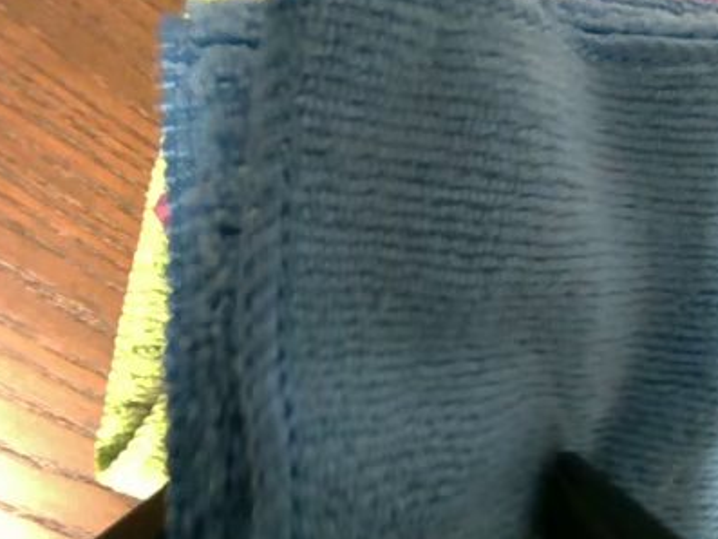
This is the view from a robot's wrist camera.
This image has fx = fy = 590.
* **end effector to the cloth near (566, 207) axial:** 0.006 m
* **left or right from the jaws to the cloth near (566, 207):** right
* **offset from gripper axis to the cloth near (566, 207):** right by 0.026 m, up by 0.045 m
